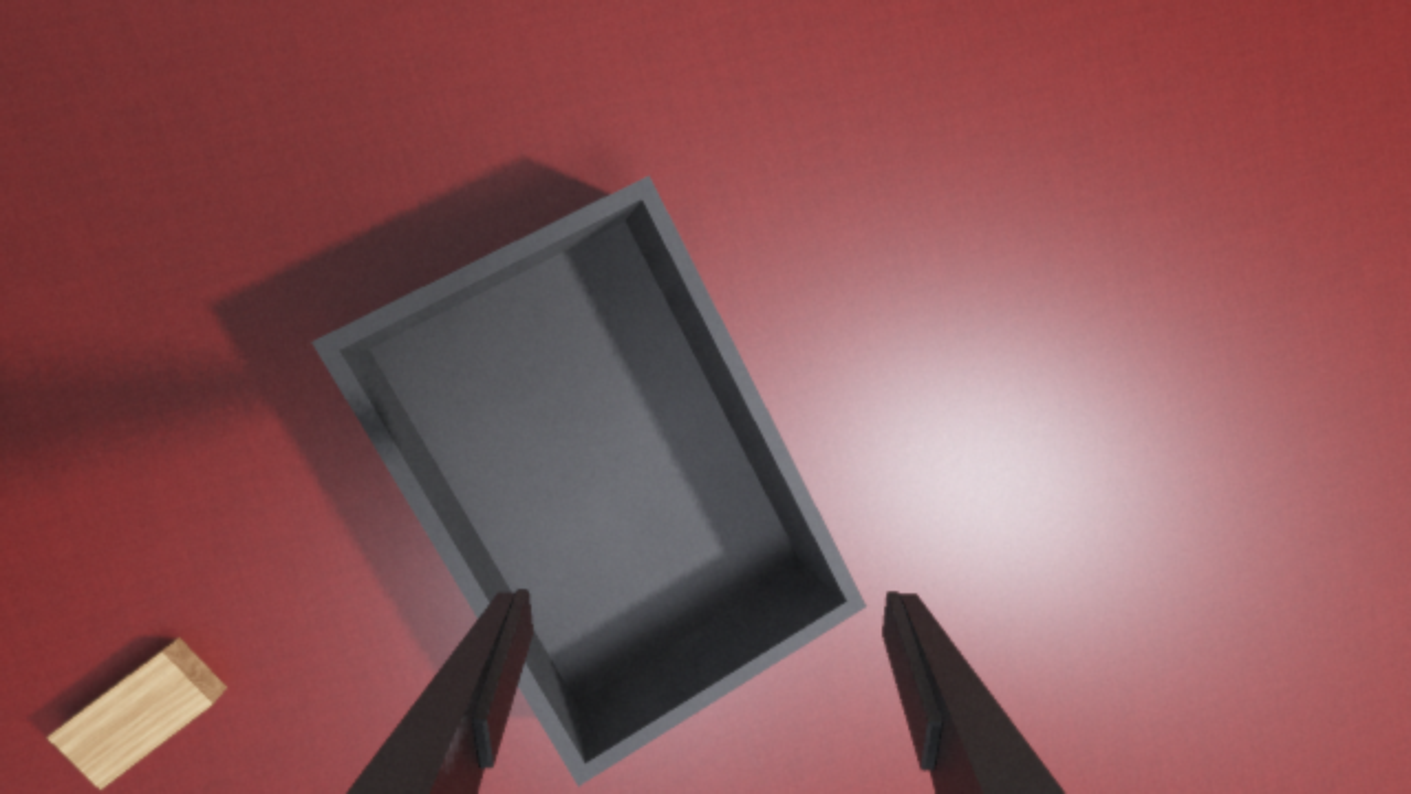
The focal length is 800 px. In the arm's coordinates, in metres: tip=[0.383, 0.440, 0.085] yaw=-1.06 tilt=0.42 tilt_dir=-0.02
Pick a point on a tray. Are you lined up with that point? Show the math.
Tray: at (598, 473)
Spot straight below the gripper: (617, 477)
Offset right in the picture ≈ -0.007 m
Offset up in the picture ≈ 0.002 m
Picture right, in the arm's axes = (cos(yaw), sin(yaw)) = (cos(-1.06), sin(-1.06)) = (0.489, -0.872)
Picture up, in the arm's axes = (-sin(yaw), cos(yaw)) = (0.872, 0.489)
Move = offset right × picture right + offset up × picture up = -0.007 × (0.489, -0.872) + 0.002 × (0.872, 0.489) = (-0.002, 0.007) m
New position = tip + move = (0.383, 0.440) + (-0.002, 0.007) = (0.381, 0.447) m
Distance to move = √((-0.002)² + 0.007²) = 0.007 m
Lined up (within 0.02 m)? 0.007 < 0.02, so yes
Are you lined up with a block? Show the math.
Block: at (137, 713)
Spot straight below the gripper: (617, 477)
Offset right in the picture ≈ -0.156 m
Offset up in the picture ≈ -0.070 m
Picture right, in the arm's axes = (cos(yaw), sin(yaw)) = (cos(-1.06), sin(-1.06)) = (0.489, -0.872)
Picture up, in the arm's axes = (-sin(yaw), cos(yaw)) = (0.872, 0.489)
Move = offset right × picture right + offset up × picture up = -0.156 × (0.489, -0.872) + (-0.070) × (0.872, 0.489) = (-0.137, 0.102) m
New position = tip + move = (0.383, 0.440) + (-0.137, 0.102) = (0.246, 0.542) m
Distance to move = √((-0.137)² + 0.102²) = 0.171 m
Lined up (within 0.02 m)? 0.171 ≥ 0.02, so no
